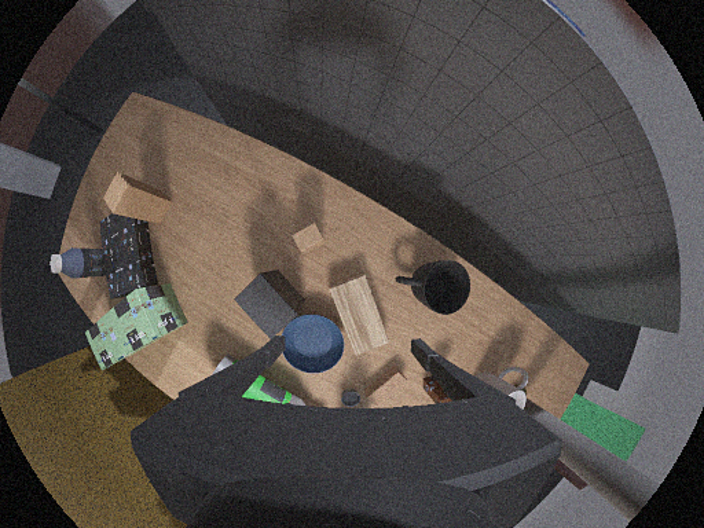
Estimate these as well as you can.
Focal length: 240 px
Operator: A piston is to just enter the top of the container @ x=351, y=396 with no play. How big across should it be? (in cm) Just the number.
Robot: 2.8
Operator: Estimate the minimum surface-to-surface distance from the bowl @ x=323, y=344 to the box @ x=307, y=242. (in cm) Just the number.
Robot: 8.5
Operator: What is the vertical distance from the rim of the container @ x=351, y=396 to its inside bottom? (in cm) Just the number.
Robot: 1.0
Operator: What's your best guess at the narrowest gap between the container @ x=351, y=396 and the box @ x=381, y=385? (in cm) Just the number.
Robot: 0.9
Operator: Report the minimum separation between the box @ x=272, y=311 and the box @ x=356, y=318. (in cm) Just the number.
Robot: 4.0
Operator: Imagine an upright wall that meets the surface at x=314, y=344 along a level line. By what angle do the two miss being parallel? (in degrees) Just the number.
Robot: 90
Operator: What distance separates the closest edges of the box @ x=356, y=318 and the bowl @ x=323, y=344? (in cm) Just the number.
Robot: 0.7
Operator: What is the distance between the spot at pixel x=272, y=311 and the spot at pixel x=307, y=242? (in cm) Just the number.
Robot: 8.8
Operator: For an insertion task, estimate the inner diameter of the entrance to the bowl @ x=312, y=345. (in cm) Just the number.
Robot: 8.9
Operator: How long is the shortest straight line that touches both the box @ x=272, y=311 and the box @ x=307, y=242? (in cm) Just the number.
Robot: 4.7
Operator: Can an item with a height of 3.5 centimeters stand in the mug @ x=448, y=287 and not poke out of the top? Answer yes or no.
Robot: Yes.
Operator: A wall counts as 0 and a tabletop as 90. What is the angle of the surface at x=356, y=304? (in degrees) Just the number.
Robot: 90
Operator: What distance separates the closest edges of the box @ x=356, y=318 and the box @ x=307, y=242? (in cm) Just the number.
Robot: 5.9
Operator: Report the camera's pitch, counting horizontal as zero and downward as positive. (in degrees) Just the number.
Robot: 83
